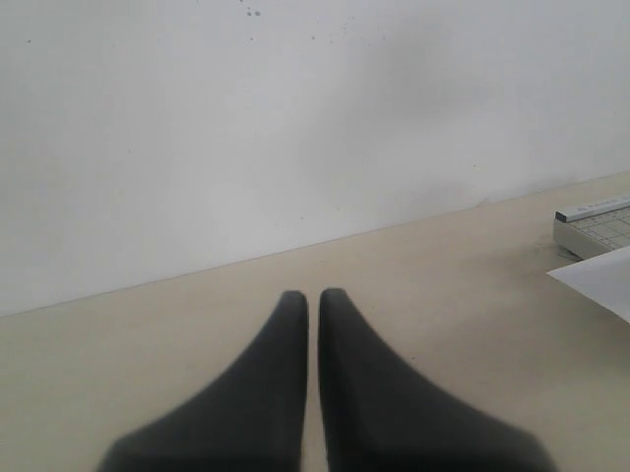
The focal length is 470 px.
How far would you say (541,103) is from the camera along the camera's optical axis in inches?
26.89

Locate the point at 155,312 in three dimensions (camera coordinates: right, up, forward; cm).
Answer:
(-19.2, -12.2, 59.6)

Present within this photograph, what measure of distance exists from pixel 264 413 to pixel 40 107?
0.614 m

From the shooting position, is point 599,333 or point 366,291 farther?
point 366,291

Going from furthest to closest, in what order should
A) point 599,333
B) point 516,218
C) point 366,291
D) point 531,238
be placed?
point 516,218 → point 531,238 → point 366,291 → point 599,333

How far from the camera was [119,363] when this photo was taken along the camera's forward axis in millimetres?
517

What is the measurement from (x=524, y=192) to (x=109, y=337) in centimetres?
61.9

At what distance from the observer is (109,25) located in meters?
0.550

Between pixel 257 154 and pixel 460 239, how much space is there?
297 millimetres

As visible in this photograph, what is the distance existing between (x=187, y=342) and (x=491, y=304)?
335 millimetres

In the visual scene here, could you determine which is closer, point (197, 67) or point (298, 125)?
point (197, 67)

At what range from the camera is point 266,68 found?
0.598 metres

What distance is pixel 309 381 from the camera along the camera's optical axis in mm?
106

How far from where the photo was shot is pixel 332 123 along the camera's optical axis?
640 millimetres

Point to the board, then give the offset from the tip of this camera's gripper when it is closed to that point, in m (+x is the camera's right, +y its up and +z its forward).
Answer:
(591, 218), offset (0.337, 0.023, 0.448)

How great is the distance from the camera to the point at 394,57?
0.620 metres

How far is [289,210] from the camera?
2.224 ft

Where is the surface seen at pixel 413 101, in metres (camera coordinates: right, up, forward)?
(0.144, 0.154, 0.648)
